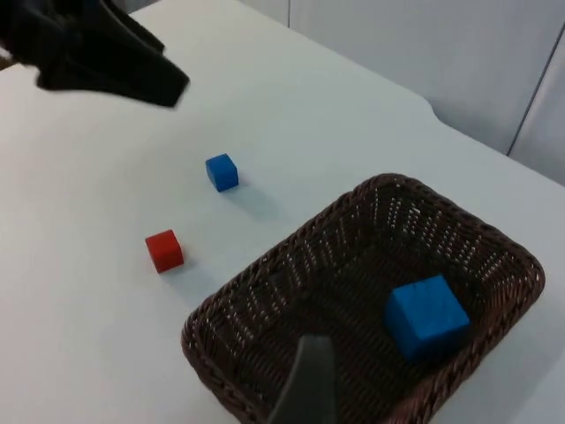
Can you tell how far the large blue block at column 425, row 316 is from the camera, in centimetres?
Approximately 45.3 cm.

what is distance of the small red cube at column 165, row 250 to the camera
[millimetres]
Roughly 545 mm.

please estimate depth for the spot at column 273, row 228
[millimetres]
602 mm or so.

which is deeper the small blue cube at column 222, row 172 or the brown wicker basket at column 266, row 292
The small blue cube sits farther back.

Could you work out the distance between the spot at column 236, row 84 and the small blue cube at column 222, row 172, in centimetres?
It comes to 21.6 cm.

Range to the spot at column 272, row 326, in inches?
The camera is 19.9 in from the spot at column 272, row 326.

